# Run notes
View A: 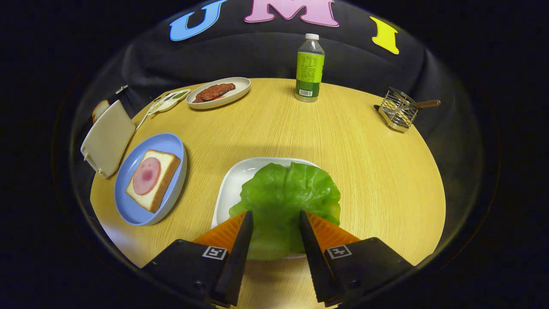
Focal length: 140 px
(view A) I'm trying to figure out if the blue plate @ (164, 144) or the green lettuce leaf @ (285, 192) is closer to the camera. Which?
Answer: green lettuce leaf
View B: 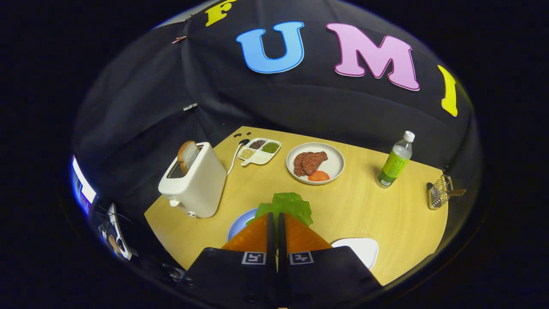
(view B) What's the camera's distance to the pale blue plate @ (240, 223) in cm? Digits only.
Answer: 30
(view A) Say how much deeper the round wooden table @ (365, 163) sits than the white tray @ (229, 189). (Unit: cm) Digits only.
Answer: 3
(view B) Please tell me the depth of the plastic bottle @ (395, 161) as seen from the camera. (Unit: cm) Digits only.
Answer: 27
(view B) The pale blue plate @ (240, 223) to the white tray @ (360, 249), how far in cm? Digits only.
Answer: 30
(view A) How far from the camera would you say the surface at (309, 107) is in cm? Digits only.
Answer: 30
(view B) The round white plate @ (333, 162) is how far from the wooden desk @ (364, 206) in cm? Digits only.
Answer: 20
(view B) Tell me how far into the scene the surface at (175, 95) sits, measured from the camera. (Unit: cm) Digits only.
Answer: 59
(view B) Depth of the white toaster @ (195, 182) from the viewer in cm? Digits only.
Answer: 29
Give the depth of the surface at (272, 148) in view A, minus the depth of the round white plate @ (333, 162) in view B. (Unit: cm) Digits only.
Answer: -24
